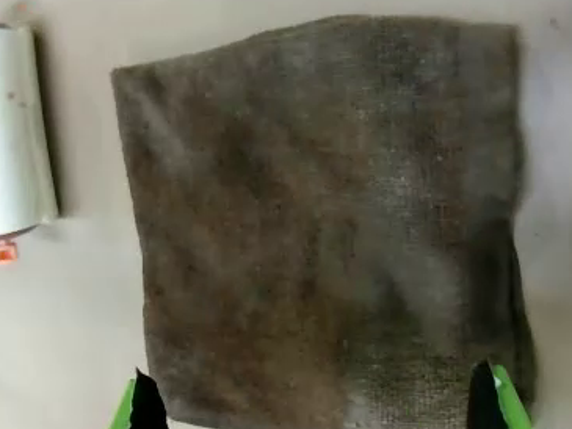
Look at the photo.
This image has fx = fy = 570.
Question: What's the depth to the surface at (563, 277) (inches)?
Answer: Around 6.5 in.

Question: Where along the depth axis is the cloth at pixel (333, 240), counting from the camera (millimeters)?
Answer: Around 193 mm.

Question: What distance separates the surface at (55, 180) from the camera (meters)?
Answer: Around 0.300 m.

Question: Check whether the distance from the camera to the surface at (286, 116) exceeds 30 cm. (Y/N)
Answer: N.

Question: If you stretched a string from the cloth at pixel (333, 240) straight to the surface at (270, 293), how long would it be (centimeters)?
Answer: Around 3.9 cm.

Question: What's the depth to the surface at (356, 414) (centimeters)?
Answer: Around 20.2 cm.

